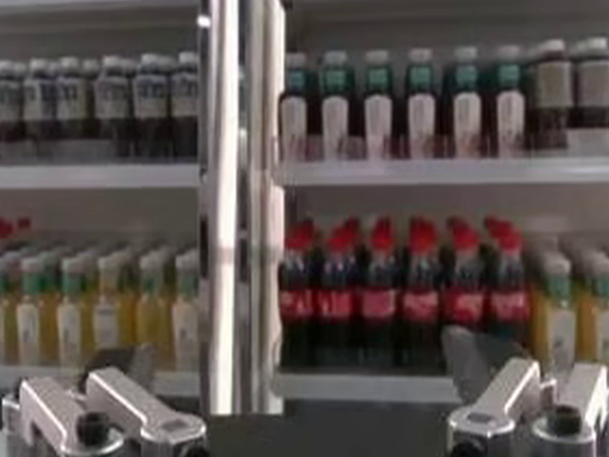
Camera-to-spot at [126, 20] range? (Unit: centimetres)
~140 cm
Compute the depth of the spot at [70, 144] in camera coordinates. (Unit: centimetres)
~128 cm
Find the distance between the spot at [497, 111] and the camera. (Unit: centimetres)
~118 cm
Find the distance between the spot at [50, 111] and the camera. (Unit: centimetres)
~128 cm
What's the camera depth reading for the spot at [14, 135]? (Unit: centimetres)
~130 cm
Roughly how far is the spot at [126, 20] from the spot at [70, 144] in the actual scene? (Unit: centimetres)
~30 cm
Can you tell how far the spot at [521, 107] is from the camera? (Unit: centimetres)
~117 cm
